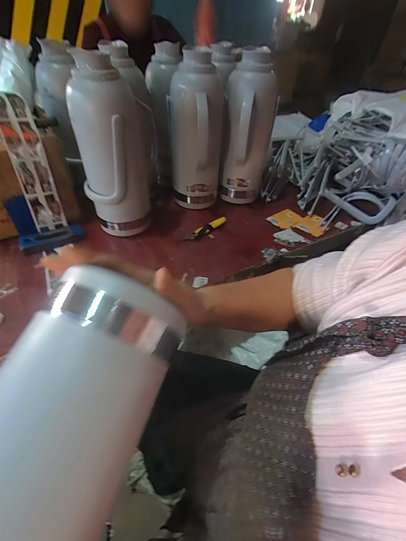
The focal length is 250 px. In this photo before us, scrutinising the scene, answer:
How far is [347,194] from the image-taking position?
0.784 meters

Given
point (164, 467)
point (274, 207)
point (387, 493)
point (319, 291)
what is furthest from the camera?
point (274, 207)

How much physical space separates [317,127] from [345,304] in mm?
1300

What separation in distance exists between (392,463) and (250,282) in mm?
245

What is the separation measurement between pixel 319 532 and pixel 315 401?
0.274ft

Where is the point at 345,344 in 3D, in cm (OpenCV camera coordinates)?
(12.7, 6.6, 22.6)

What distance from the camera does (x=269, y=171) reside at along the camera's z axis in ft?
2.819

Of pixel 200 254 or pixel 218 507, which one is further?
pixel 200 254

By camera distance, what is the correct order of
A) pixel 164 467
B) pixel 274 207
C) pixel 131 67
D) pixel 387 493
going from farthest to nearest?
1. pixel 274 207
2. pixel 131 67
3. pixel 164 467
4. pixel 387 493

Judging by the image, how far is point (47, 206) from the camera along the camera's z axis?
1.990ft

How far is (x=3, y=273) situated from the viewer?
21.53 inches

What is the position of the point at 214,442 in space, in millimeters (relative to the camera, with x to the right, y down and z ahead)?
(17, 271, 399)

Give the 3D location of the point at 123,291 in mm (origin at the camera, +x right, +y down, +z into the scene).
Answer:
(-65, 17, 207)

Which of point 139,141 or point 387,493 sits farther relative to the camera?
point 139,141

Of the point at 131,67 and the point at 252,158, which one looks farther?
the point at 252,158

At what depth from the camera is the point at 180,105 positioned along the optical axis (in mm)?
615

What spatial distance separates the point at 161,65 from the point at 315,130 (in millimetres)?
859

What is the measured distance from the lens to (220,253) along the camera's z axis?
2.041 feet

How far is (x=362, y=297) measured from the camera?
0.728 feet

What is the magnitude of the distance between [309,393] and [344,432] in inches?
1.56

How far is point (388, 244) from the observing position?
0.213 m

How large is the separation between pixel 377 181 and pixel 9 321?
1.022 metres

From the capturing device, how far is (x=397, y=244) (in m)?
0.208
